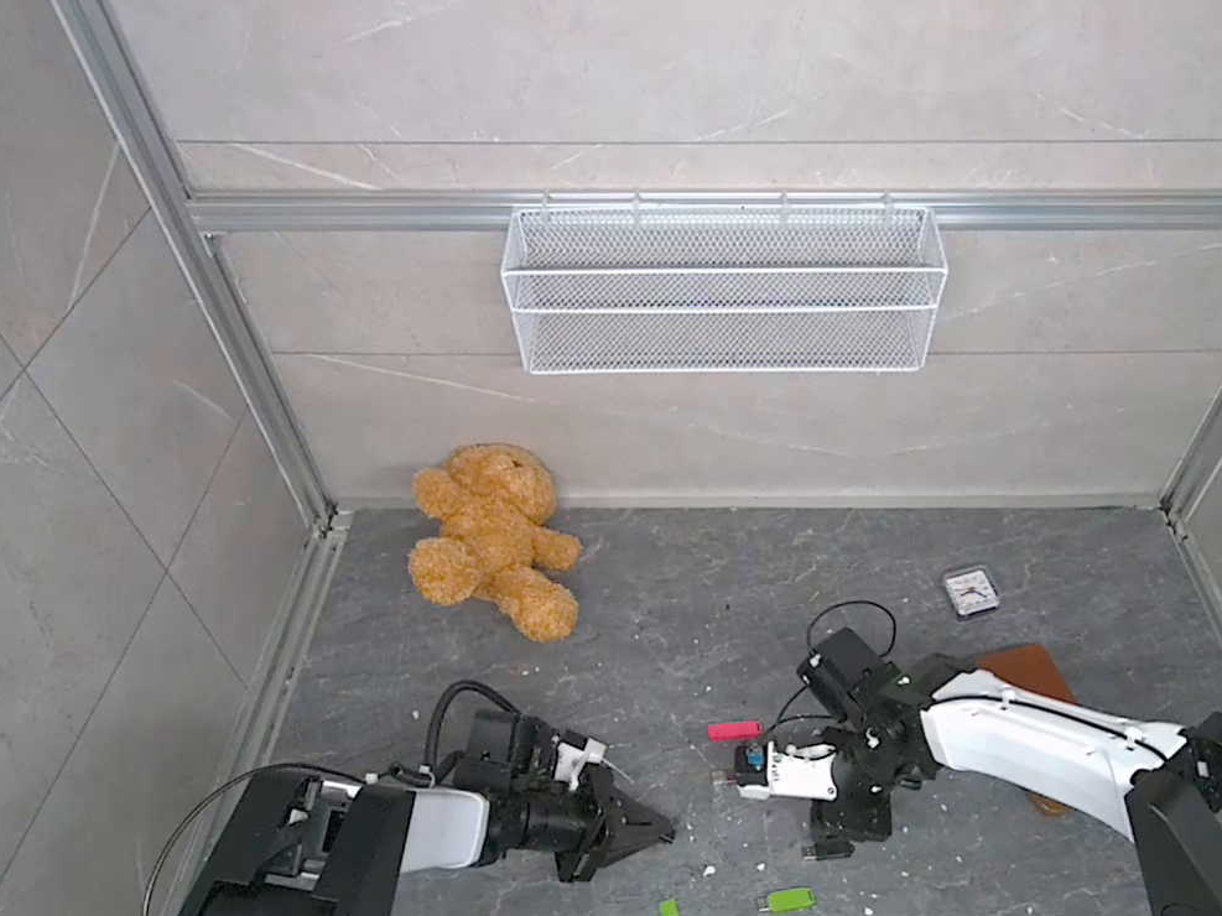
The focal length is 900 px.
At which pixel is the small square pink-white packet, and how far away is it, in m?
(972, 591), 1.112 m
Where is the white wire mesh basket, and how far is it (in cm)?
(571, 305), 95.4 cm
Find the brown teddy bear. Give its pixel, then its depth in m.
(493, 503), 1.113 m
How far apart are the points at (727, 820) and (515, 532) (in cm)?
43.6
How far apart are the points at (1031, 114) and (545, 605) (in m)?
0.710
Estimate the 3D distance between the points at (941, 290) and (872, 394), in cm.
25.6
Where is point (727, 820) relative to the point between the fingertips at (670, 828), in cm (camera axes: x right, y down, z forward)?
5.7, 0.3, 4.2
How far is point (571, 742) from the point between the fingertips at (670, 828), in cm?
13.3
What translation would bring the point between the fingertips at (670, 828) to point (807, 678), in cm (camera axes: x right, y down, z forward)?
12.4, -16.1, -11.4
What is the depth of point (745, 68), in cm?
83.8
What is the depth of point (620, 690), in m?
1.047
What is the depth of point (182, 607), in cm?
96.4
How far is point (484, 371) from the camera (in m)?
1.098
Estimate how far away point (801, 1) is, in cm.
79.4
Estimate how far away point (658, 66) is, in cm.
83.5
